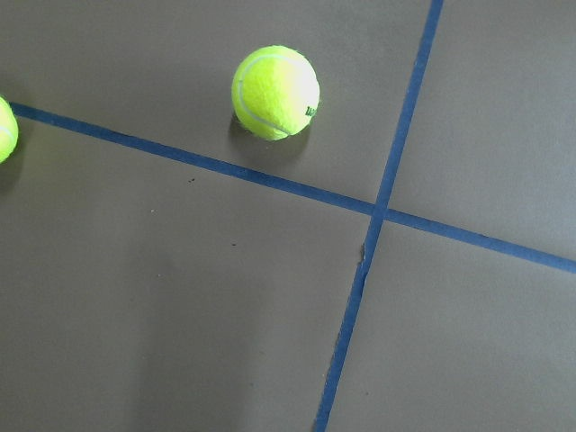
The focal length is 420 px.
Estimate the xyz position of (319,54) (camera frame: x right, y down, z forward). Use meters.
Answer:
(0.026, -0.138, 0.358)

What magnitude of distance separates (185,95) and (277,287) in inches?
7.13

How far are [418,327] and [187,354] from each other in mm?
193

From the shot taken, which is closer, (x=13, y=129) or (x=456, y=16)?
(x=13, y=129)

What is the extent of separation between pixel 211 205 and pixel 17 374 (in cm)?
21.4

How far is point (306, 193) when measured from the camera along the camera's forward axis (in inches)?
13.83

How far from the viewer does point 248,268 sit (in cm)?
34.8

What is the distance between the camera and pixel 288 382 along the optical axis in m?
0.343

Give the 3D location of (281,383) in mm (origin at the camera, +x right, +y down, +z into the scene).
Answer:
(-6, 139, 343)

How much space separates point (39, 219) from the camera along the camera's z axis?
0.352 meters

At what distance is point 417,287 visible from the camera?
13.63 inches

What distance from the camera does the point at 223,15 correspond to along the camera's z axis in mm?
361

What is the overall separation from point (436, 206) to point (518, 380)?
0.158 meters

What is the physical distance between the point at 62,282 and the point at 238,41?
253mm

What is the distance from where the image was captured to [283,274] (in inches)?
13.69

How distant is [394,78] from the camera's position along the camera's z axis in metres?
0.356

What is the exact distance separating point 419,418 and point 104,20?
1.412 feet

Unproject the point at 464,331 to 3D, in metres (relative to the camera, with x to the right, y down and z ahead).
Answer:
(0.145, 0.097, 0.344)

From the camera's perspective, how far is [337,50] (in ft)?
1.174

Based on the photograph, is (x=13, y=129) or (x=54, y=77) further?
(x=54, y=77)
